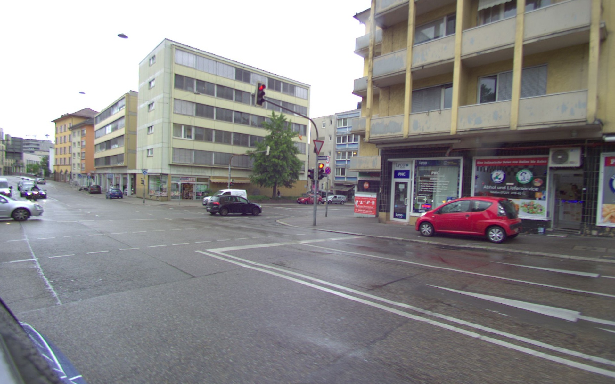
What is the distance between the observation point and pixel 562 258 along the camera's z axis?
8.27m

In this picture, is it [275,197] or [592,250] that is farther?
[275,197]

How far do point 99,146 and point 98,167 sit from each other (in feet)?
14.6

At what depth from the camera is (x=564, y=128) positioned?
10.8 metres

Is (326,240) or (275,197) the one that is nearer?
(326,240)

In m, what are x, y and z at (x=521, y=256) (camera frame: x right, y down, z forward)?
(6.12, 1.77, 8.93)

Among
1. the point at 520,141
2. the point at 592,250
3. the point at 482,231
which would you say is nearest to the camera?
the point at 592,250

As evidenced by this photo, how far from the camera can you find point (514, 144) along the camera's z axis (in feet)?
41.2

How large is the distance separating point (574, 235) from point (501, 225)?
10.9ft

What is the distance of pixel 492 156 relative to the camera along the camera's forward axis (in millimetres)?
13143

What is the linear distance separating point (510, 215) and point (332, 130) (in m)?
48.9

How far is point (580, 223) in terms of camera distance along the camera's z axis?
13498mm

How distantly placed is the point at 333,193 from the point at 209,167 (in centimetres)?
2355

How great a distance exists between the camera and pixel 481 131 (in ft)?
39.4

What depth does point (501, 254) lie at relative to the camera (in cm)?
977

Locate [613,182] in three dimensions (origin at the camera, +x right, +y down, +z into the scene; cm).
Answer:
(1032, -26, 1060)

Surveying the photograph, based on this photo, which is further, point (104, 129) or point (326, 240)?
point (104, 129)

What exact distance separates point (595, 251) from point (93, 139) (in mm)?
94118

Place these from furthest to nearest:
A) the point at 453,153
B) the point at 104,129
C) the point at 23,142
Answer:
the point at 104,129, the point at 23,142, the point at 453,153

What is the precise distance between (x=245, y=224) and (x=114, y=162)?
51.4 meters

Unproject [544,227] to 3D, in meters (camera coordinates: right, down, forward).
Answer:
(9.01, 1.30, 11.89)

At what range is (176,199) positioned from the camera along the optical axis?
1615 inches

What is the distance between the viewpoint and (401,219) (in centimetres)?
1656
